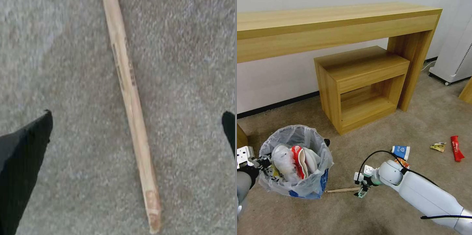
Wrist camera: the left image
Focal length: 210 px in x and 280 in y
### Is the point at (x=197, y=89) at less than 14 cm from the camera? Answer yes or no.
No

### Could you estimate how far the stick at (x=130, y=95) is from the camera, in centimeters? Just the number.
19.7

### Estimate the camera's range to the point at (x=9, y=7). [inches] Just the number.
8.2

